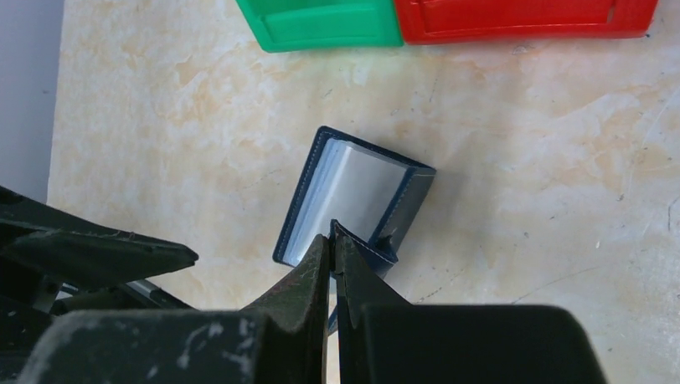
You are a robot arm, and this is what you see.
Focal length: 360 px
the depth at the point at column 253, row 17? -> Around 262 millimetres.
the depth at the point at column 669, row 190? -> Around 176 millimetres.
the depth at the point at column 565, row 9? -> Around 168 millimetres.
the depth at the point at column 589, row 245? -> Around 194 millimetres.
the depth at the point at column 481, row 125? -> Around 225 millimetres.
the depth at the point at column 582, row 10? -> Around 165 millimetres.
